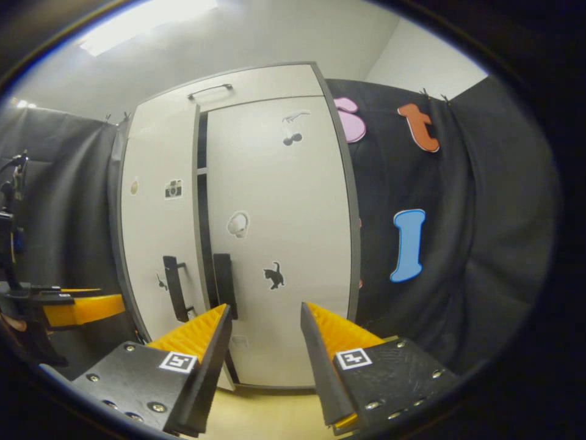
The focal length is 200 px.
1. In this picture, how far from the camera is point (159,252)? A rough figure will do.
Approximately 29 centimeters.
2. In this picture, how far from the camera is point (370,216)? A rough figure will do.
Approximately 63 centimeters.
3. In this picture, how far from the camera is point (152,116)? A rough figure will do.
Approximately 36 centimeters.
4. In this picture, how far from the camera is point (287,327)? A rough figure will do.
Approximately 33 centimeters.
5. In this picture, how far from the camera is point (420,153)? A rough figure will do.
Approximately 61 centimeters.
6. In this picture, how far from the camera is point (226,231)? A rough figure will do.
Approximately 34 centimeters.
